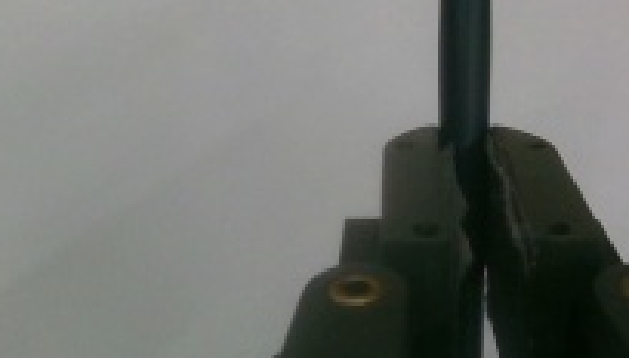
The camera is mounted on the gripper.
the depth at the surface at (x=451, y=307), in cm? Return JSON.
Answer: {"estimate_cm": 7.3}
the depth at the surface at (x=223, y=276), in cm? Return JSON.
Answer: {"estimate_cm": 18.5}
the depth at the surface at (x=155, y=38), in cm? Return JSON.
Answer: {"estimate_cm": 22.3}
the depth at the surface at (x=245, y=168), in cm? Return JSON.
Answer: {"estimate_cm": 20.1}
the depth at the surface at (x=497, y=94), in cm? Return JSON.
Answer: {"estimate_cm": 21.9}
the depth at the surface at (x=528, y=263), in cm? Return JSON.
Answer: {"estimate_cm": 7.1}
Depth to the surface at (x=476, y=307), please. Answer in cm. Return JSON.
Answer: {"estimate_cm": 9.3}
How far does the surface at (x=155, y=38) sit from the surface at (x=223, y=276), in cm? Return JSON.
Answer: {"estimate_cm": 8.5}
